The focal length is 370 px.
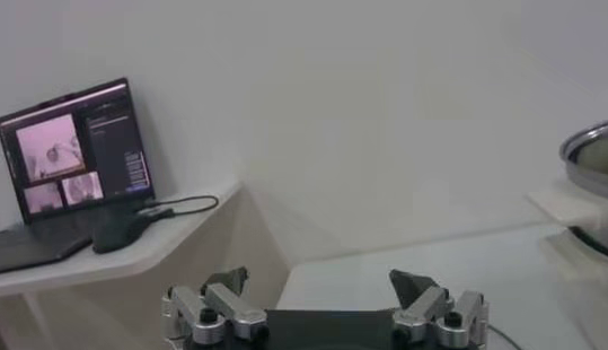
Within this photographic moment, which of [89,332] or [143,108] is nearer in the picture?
[143,108]

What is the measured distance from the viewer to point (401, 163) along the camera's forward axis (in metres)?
0.705

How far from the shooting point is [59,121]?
801 millimetres

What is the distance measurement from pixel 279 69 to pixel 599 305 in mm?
589

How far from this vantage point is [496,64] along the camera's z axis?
0.634 meters

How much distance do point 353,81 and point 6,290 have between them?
0.629m

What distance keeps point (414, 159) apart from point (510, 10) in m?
0.289

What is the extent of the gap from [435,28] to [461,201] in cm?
31.5

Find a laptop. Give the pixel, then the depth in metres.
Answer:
(73, 150), 0.801 metres

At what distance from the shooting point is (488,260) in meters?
0.611

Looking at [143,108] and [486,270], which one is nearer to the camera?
[486,270]

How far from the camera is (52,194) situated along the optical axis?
828mm

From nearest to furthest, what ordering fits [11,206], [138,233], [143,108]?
[138,233], [143,108], [11,206]

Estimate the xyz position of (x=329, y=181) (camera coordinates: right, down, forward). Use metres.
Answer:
(0.052, 0.013, 0.741)

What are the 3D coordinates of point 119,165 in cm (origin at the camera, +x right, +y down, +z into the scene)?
(-38.9, -2.0, 78.2)

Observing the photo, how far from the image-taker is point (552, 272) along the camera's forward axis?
539mm

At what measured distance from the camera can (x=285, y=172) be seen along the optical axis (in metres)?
0.756

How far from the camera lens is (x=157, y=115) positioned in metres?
0.784
